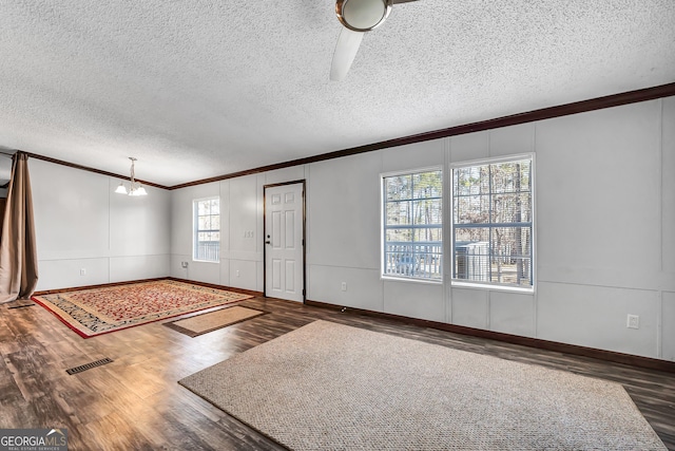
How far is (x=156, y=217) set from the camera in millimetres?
7387

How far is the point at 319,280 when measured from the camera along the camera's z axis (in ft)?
15.9

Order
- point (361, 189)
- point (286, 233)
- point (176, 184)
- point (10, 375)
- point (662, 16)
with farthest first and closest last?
1. point (176, 184)
2. point (286, 233)
3. point (361, 189)
4. point (10, 375)
5. point (662, 16)

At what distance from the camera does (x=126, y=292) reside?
5809mm

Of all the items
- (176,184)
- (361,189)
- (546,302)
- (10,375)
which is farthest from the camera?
(176,184)

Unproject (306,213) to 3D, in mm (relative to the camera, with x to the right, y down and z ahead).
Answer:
(-530, -198, 4996)

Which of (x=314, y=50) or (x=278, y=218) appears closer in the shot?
(x=314, y=50)

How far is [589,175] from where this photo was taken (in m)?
2.89

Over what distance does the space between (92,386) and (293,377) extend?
1.53 m

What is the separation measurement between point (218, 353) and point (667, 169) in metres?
4.45

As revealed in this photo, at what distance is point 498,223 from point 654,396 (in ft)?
6.02

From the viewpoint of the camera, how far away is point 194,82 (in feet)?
8.92

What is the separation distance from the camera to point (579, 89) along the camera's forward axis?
269 centimetres

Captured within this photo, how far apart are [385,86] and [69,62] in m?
2.74

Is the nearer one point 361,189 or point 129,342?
point 129,342

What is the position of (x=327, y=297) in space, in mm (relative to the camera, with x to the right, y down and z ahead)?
(-162, 1158, 4738)

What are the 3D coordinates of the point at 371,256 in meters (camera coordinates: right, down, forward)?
(0.50, 0.45, 4.27)

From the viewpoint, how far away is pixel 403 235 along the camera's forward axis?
4090mm

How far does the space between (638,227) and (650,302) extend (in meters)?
0.68

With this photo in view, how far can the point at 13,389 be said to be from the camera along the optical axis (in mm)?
2180

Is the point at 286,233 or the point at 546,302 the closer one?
the point at 546,302

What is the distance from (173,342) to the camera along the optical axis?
317 cm

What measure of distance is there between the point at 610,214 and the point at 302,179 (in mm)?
4003
